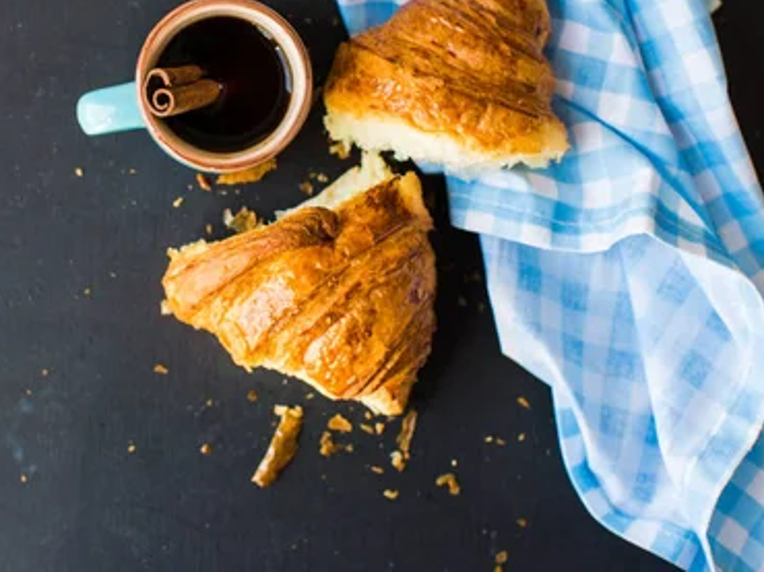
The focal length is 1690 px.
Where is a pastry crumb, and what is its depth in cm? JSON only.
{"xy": [279, 445], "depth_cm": 75.4}
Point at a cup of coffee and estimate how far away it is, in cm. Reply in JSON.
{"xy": [211, 85], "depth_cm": 70.4}
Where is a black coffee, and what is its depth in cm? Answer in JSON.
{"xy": [238, 81], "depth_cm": 72.1}
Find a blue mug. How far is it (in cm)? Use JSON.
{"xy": [193, 155], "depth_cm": 69.4}
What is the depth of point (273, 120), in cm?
71.9
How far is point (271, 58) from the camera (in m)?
0.72
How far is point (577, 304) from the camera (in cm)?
74.2
